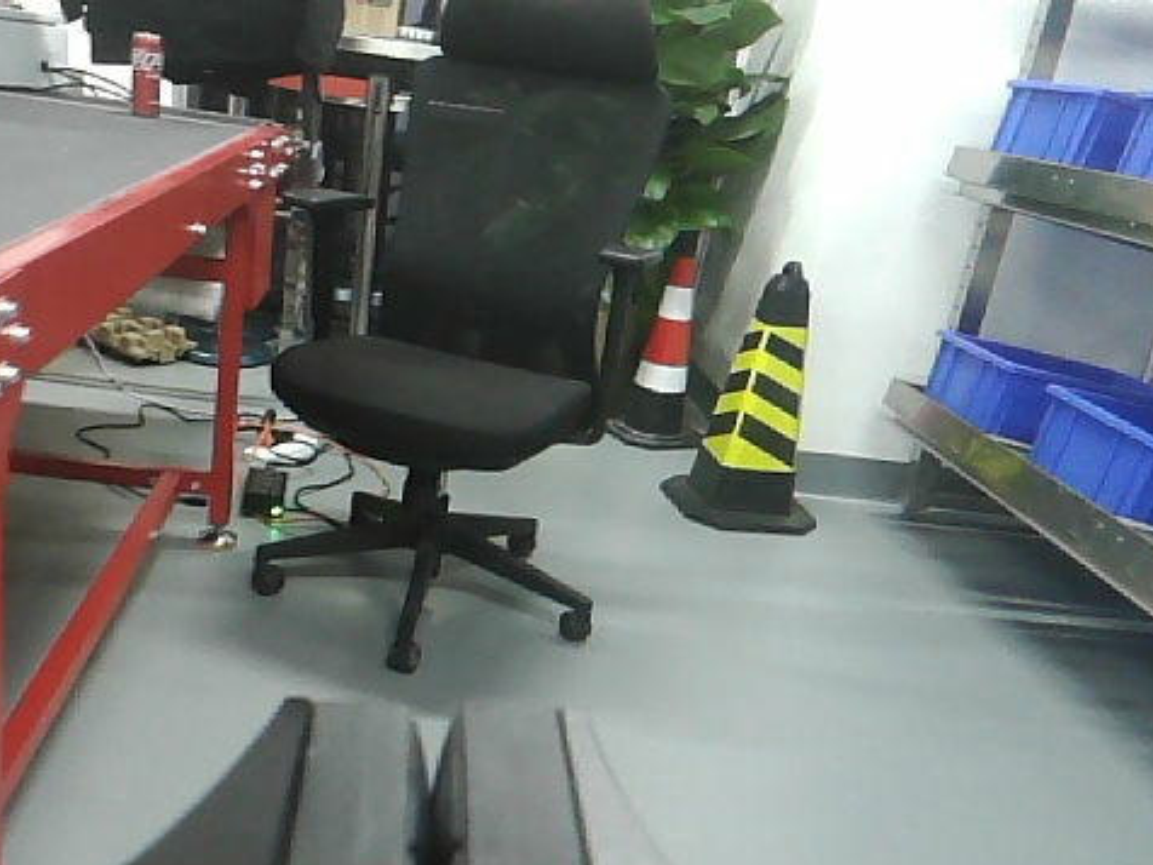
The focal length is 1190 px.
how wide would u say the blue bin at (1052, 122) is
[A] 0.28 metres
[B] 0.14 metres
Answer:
[B]
